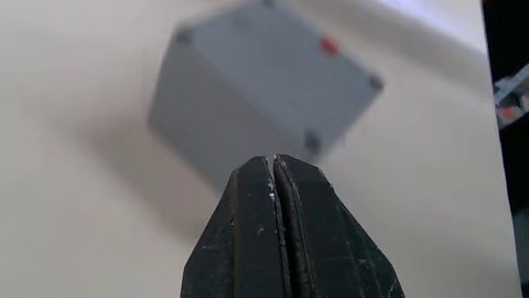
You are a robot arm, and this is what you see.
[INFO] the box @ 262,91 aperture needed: 8 cm
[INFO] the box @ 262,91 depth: 18 cm
